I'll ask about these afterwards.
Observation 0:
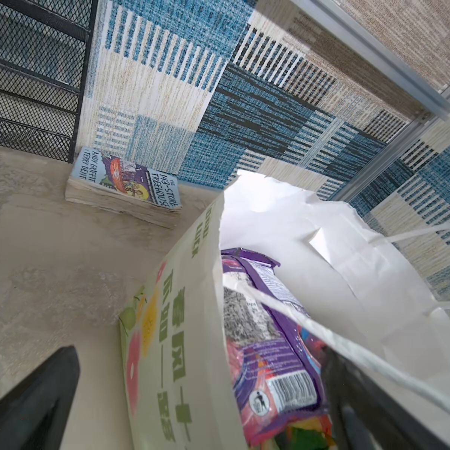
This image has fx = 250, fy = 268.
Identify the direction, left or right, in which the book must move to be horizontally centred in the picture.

Right.

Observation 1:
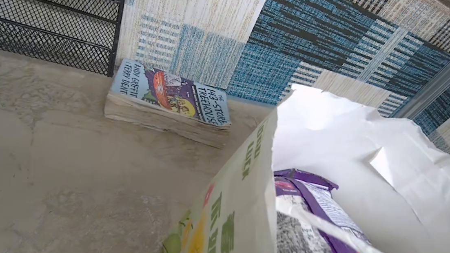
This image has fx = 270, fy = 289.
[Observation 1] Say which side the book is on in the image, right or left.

Left.

